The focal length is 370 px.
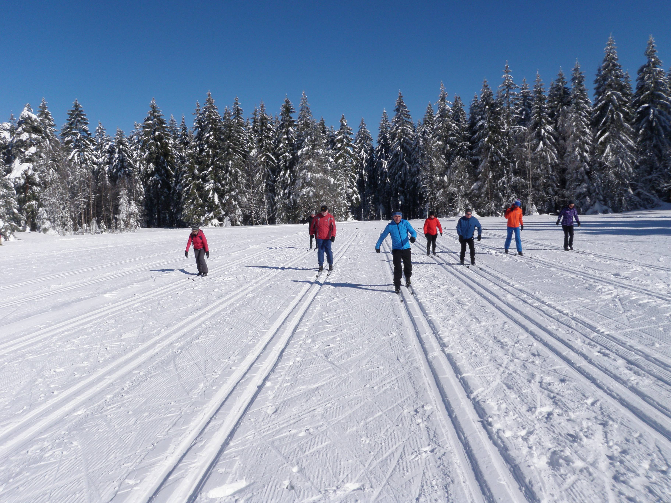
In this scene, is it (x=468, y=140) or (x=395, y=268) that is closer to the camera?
(x=395, y=268)

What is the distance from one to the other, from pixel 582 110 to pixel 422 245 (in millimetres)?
33186

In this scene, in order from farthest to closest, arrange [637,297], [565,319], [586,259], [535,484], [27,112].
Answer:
[27,112] > [586,259] > [637,297] > [565,319] > [535,484]

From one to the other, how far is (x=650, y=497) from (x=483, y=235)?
1902 cm

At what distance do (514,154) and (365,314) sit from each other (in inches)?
1522

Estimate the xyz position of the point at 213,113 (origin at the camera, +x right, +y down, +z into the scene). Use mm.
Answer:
(-13813, -15603, 41562)

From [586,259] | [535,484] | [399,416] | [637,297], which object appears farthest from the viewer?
[586,259]

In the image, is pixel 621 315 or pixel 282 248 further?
pixel 282 248

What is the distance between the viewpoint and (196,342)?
5246mm

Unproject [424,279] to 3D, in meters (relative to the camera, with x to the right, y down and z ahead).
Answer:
(2.22, 0.69, 9.15)

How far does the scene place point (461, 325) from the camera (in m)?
5.48

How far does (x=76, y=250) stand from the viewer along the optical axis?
20.2 m

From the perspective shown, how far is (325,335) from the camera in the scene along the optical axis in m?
5.30

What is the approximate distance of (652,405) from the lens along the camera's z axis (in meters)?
3.21

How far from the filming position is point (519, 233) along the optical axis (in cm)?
1182

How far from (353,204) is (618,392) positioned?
158ft

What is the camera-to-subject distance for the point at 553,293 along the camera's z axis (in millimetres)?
7094

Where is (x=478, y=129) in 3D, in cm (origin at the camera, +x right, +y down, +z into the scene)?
(1612, -1377, 4150)

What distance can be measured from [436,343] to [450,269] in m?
5.84

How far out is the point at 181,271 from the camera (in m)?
11.9

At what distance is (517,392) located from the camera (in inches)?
138

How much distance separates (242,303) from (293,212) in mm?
36193

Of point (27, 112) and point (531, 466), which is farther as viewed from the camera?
point (27, 112)
